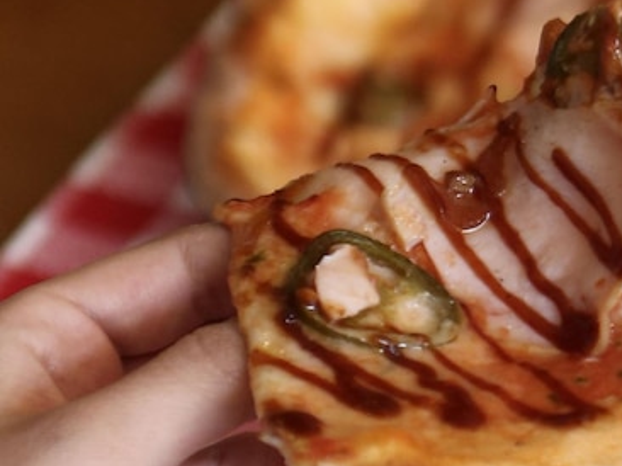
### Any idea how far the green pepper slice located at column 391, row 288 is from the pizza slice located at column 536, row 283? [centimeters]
2.6

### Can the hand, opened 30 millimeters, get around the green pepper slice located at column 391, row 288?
yes

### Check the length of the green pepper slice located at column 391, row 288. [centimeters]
3.0

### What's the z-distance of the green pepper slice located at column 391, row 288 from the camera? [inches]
15.7

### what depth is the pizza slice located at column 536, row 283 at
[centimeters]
40.8

